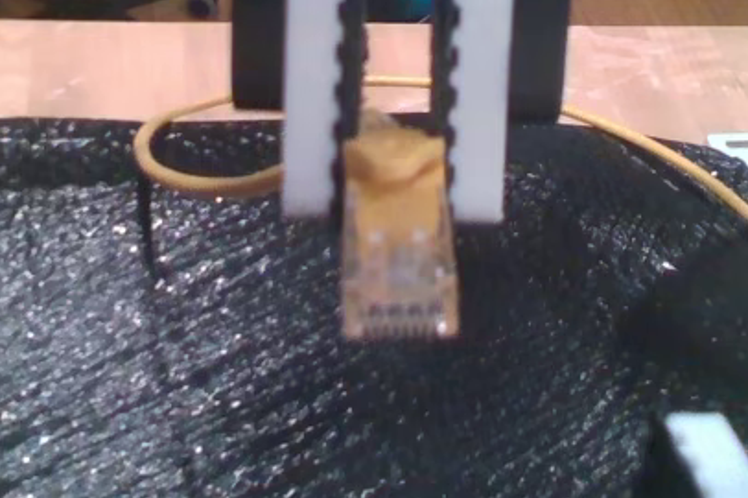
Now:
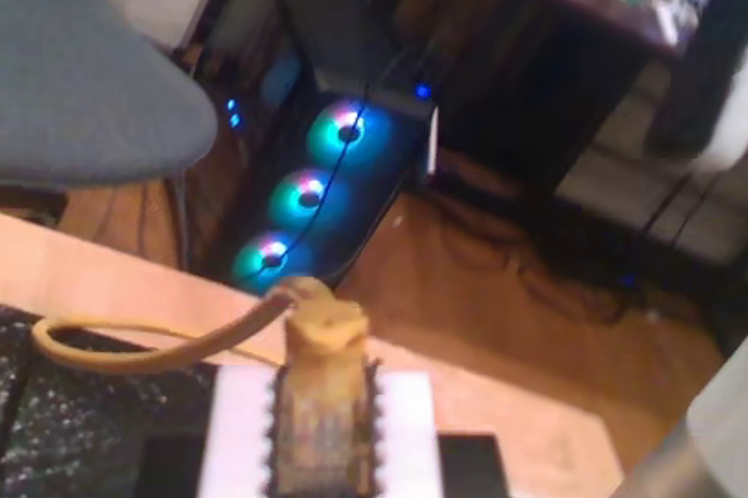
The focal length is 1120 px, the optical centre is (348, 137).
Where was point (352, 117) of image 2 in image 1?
out of view
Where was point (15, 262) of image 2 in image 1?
[157, 67]
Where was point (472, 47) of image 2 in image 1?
out of view
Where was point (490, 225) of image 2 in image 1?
out of view
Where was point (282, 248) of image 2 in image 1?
out of view
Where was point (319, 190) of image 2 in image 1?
out of view
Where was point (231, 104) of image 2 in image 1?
out of view
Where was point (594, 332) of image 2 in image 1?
out of view
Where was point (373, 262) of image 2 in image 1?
out of view
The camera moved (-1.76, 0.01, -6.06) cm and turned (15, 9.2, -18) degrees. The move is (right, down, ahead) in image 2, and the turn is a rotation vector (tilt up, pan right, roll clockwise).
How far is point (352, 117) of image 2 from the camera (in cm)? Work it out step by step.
Match in image 1: out of view, so can't triangulate
Depth ~ 160.3 cm
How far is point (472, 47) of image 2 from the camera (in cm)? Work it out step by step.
Match in image 1: out of view, so can't triangulate
Depth ~ 245.5 cm
